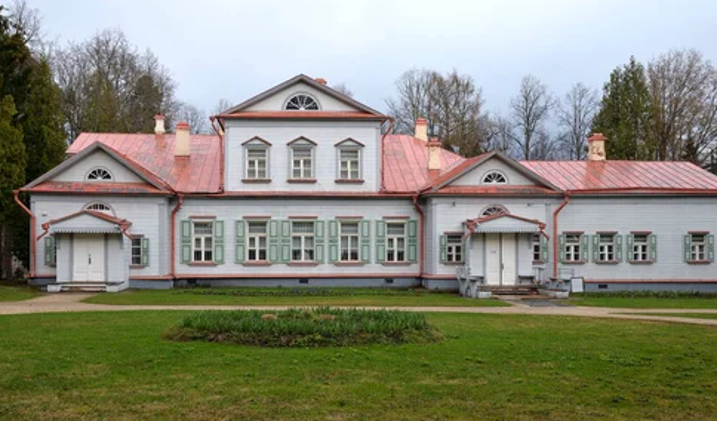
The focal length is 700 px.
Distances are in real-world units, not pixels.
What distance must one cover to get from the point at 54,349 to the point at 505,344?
7926mm

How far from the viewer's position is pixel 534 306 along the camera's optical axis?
2287cm

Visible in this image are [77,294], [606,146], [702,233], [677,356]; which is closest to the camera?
[677,356]

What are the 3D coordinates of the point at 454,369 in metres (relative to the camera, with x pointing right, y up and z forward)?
(1.44, -2.39, 10.55)

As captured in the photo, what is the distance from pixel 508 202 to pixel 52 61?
33489 mm

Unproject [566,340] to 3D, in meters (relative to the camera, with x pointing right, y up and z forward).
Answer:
(4.04, -2.51, 13.62)

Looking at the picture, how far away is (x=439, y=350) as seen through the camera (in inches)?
477

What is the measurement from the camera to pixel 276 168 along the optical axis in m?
29.4

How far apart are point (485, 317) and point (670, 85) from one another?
1382 inches

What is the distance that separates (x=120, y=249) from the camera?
27.3 metres

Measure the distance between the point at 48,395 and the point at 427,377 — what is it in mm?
5043

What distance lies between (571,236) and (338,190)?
33.2 feet

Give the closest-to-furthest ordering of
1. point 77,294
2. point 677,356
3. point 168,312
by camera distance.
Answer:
point 677,356 < point 168,312 < point 77,294

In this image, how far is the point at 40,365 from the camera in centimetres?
1046

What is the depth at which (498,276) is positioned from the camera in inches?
1116

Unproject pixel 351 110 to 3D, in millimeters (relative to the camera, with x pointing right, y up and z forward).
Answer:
(-283, 4243, 29691)

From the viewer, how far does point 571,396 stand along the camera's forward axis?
9.08 m

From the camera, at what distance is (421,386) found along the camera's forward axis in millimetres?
9496

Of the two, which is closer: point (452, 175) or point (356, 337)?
point (356, 337)

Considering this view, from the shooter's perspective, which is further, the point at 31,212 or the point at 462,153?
the point at 462,153

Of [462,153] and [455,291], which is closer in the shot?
[455,291]

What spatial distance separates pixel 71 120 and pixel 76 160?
63.2 ft

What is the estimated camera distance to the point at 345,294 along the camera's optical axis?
2552 cm
